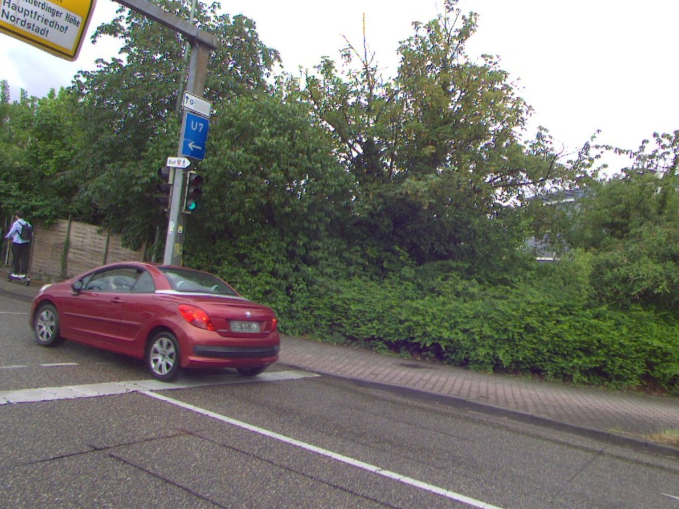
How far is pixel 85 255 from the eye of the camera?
17.9 metres

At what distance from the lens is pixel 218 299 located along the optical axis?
7.24 meters

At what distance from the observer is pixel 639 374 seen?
10.9m

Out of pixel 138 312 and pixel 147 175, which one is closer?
pixel 138 312

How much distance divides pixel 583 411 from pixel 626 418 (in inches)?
23.8

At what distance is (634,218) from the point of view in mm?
14066

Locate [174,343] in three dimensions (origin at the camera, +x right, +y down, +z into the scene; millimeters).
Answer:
(-1994, 1056, 7136)

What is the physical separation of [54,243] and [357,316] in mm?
11366

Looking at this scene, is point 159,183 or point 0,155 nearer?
point 159,183

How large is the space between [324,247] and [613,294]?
21.5 feet

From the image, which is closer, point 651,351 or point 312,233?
point 651,351

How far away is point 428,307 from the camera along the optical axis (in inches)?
474

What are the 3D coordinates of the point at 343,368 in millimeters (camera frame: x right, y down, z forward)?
(78, 1923, 9848)

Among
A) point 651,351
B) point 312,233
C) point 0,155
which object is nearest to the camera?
point 651,351

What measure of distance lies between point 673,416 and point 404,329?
215 inches

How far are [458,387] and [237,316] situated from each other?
4.02 m

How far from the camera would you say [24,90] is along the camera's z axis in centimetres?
2250

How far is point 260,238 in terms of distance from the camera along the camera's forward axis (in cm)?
1330

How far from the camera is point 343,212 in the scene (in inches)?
538

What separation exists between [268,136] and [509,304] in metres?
6.07

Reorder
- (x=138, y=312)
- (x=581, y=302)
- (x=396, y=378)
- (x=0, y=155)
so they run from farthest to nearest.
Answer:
(x=0, y=155) → (x=581, y=302) → (x=396, y=378) → (x=138, y=312)

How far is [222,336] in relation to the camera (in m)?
6.68

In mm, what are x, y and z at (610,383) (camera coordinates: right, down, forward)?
(5724, 2619, 11198)
